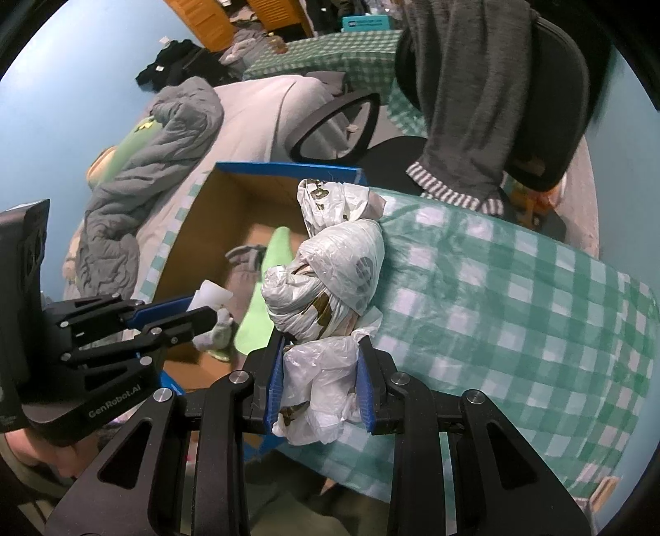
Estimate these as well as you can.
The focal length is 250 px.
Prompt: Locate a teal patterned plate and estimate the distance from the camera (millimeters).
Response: I don't see any teal patterned plate in this image.

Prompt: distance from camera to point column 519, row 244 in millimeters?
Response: It's roughly 252 millimeters from the lens.

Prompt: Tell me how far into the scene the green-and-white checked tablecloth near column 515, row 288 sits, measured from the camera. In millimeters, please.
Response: It's 242 millimeters away.

